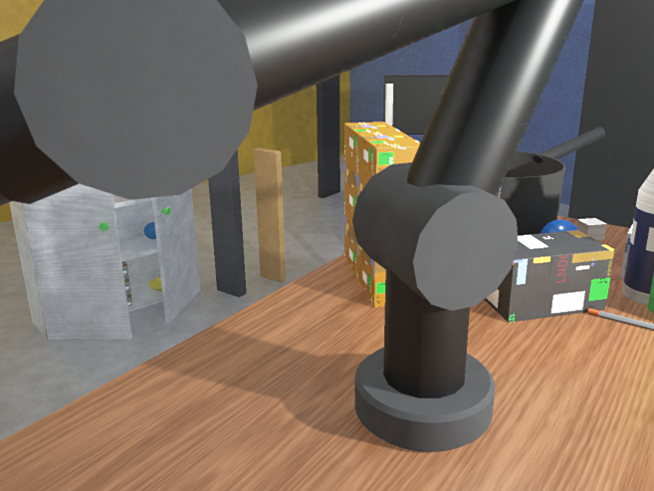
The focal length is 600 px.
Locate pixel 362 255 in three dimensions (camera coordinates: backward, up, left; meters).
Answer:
(-0.759, -0.013, -0.046)

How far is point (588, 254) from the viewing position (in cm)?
67.1

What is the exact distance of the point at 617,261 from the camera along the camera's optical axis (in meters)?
0.843

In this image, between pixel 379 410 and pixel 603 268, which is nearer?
pixel 379 410

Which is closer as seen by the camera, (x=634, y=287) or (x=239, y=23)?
(x=239, y=23)

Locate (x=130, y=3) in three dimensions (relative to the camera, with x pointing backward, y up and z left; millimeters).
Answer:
(-228, 93, 75)

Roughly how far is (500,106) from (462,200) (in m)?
0.075

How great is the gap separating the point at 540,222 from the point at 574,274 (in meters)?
0.214

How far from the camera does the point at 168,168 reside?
255mm

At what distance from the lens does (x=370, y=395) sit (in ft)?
1.628

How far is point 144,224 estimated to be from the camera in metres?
2.402

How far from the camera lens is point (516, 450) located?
48.1 centimetres

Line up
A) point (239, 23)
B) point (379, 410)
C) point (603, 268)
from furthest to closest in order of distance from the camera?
1. point (603, 268)
2. point (379, 410)
3. point (239, 23)

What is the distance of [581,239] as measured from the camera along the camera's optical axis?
70.7 centimetres

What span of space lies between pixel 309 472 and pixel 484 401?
151 millimetres

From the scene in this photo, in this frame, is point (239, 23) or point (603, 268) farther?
point (603, 268)

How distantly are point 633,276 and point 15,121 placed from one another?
2.275 feet

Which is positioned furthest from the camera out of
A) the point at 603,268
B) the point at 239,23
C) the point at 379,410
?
the point at 603,268

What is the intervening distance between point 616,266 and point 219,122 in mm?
734

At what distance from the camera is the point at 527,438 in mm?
494

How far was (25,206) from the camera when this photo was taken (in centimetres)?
192.6

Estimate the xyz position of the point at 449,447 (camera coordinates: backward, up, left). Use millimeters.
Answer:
(-478, -161, -98)

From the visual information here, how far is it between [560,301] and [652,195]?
0.162 metres
